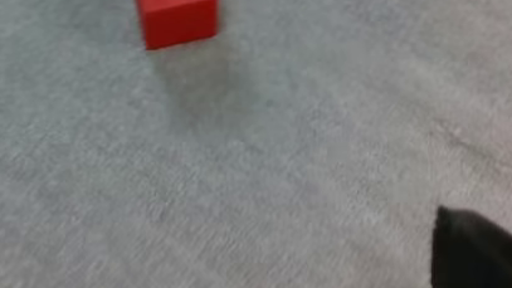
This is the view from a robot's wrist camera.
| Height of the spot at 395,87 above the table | 0.00 m |
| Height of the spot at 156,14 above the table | 0.03 m |
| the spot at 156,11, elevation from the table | 0.04 m |
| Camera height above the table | 0.36 m |
